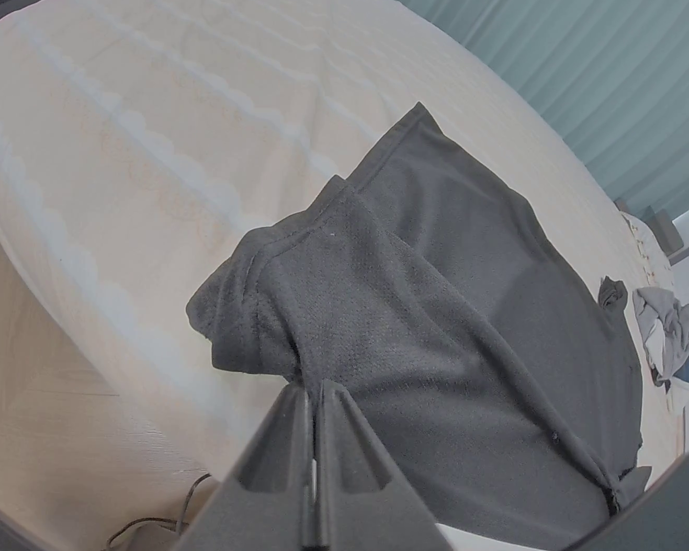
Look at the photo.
the spot at (442, 86) vs the spot at (210, 194) farther:
spot at (442, 86)
depth reading for the spot at (267, 36) (cm):
23.4
less depth (the spot at (161, 69) vs the spot at (144, 356)):
spot at (144, 356)
depth of the spot at (270, 200) (cm):
14.8
measured depth of the spot at (319, 182) (cm):
17.4
direct distance the spot at (161, 69)–the spot at (270, 200) (cm):
15.2
